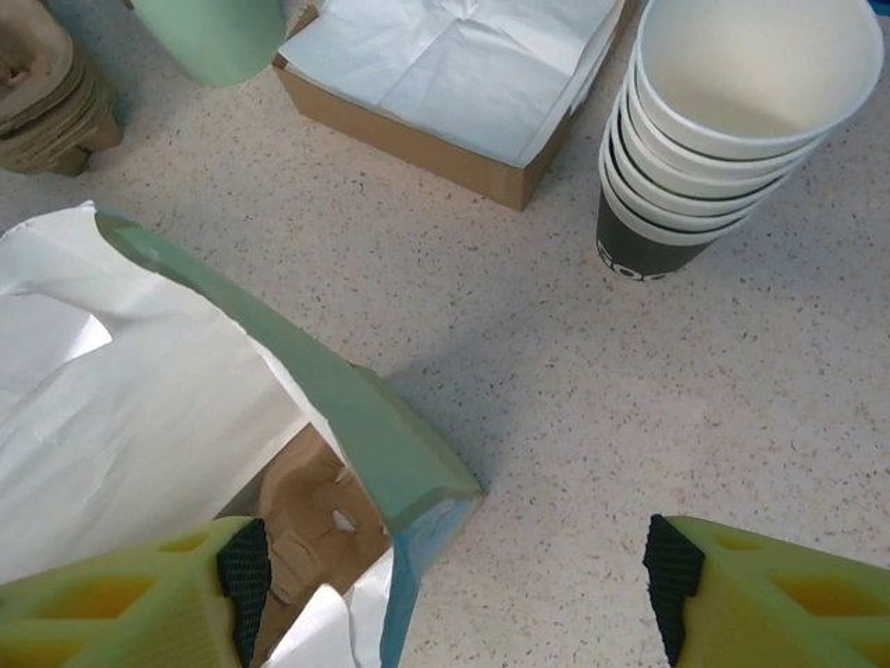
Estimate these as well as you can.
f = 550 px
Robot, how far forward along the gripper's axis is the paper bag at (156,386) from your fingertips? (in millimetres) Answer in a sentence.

The forward offset of the paper bag at (156,386) from the gripper's fingertips along the tool axis is 121 millimetres.

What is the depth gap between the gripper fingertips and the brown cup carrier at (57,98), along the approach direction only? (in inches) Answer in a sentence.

Measured along the approach axis, the fingertips are short of the brown cup carrier at (57,98) by 13.5 inches.

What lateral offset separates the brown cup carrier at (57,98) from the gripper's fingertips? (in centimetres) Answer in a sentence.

Relative to the jaws, the side-to-side position of the brown cup carrier at (57,98) is 27.5 centimetres to the left.

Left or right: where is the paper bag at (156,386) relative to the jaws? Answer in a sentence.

To reach the paper bag at (156,386), the hand has to go left.

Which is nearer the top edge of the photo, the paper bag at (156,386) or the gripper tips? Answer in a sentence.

The paper bag at (156,386) is nearer the top of the photo than the gripper tips.

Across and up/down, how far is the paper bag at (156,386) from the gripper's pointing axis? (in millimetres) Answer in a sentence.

Aligning the claw with the paper bag at (156,386) in the tool frame takes 120 millimetres to the left and 42 millimetres down.

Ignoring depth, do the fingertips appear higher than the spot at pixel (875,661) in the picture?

Yes.

